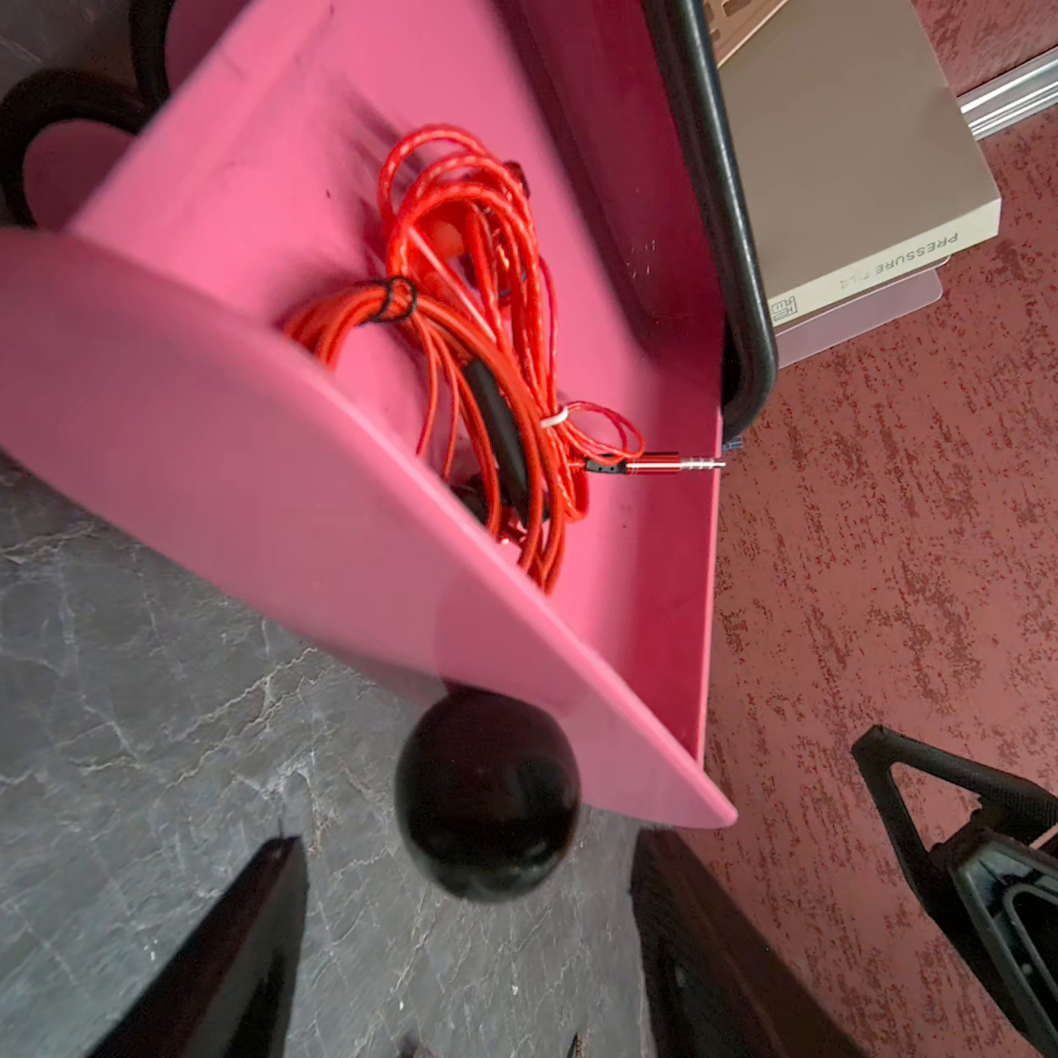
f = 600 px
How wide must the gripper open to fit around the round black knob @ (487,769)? To fit around the round black knob @ (487,769), the fingers should spread 2.8 cm.
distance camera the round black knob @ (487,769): From the look of it, the round black knob @ (487,769) is 8.8 cm from the camera.
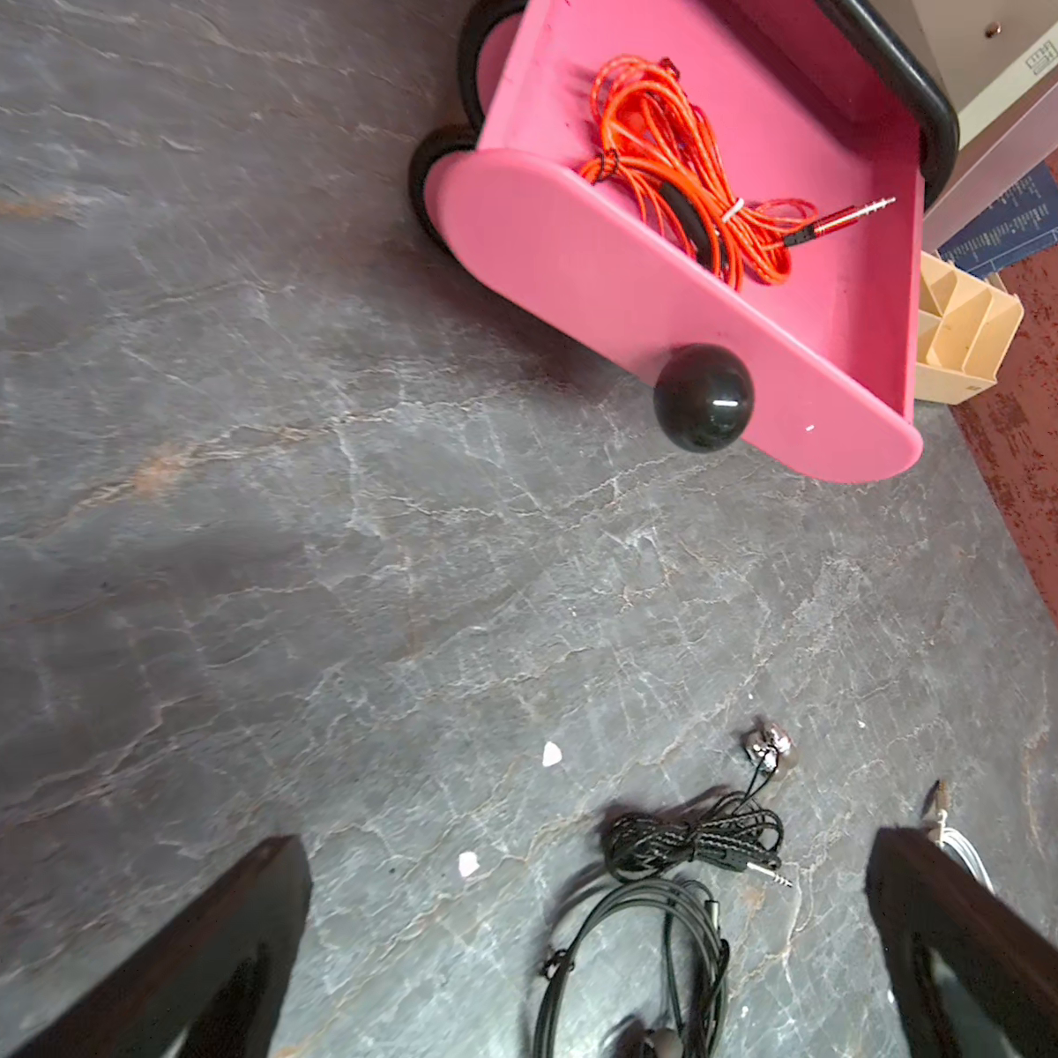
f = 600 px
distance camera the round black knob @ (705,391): From the look of it, the round black knob @ (705,391) is 17.1 cm from the camera.
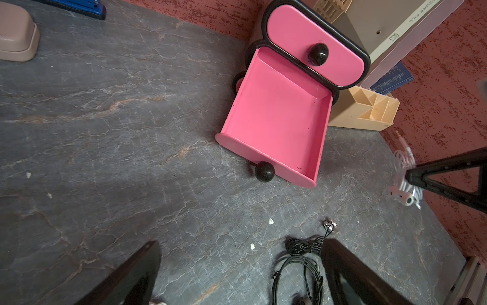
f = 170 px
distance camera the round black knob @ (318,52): From the look of it, the round black knob @ (318,52) is 25.7 cm from the camera.
